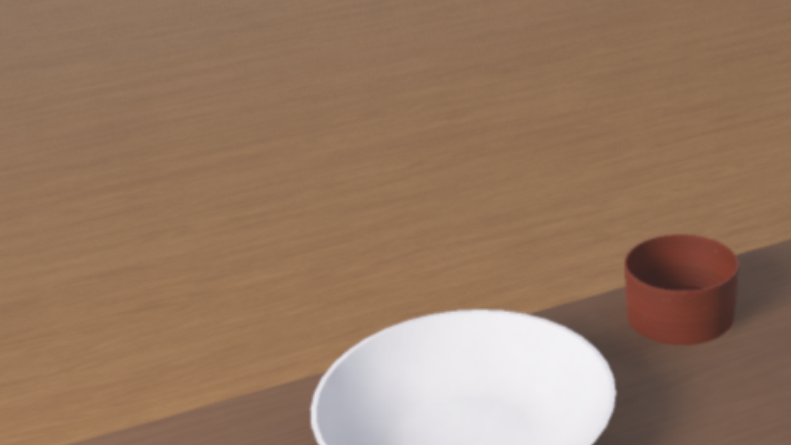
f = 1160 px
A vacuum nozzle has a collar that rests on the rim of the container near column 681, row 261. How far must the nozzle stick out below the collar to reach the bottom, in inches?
1.7
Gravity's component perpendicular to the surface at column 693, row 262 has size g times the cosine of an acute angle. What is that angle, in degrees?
88
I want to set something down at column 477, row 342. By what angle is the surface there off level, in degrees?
44
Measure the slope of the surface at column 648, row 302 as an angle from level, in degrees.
89
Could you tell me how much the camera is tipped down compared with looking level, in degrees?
28
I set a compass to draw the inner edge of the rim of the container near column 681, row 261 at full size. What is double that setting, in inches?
3.0
